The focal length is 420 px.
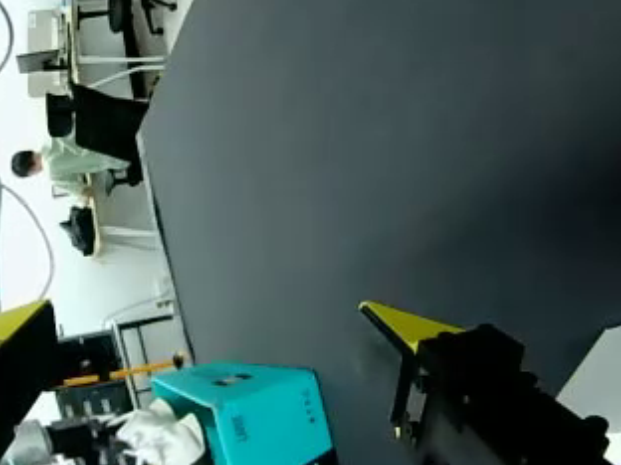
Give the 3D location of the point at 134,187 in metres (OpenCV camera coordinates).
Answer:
(-1.389, -0.335, 3.113)

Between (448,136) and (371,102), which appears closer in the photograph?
(448,136)

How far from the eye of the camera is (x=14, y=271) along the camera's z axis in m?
2.61

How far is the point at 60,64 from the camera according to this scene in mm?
2831

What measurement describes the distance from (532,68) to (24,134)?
12.090 ft

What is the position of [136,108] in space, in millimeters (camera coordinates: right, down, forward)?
(-1055, -751, 2326)

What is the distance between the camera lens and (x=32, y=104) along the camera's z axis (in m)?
2.93

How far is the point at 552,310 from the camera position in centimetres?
29.3

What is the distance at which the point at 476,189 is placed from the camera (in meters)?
0.34

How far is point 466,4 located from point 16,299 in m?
3.32

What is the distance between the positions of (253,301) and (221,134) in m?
0.29

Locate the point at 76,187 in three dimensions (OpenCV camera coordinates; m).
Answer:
(-1.551, -0.263, 2.489)

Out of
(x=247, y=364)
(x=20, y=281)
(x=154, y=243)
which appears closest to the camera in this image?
(x=247, y=364)

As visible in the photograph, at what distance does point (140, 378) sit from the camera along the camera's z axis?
2.95 m

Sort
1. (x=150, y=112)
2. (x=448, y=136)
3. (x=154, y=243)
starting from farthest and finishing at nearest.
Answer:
(x=154, y=243) → (x=150, y=112) → (x=448, y=136)

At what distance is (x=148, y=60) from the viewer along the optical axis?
3.05 metres

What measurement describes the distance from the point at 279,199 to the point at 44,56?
10.681 ft

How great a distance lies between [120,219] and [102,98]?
3.785 ft

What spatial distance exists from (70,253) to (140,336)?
86.6cm

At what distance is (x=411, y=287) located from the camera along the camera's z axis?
1.371ft

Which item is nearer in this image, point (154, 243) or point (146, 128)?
point (146, 128)

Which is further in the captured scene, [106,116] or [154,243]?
[154,243]

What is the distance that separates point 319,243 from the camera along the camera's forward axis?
53.1 centimetres
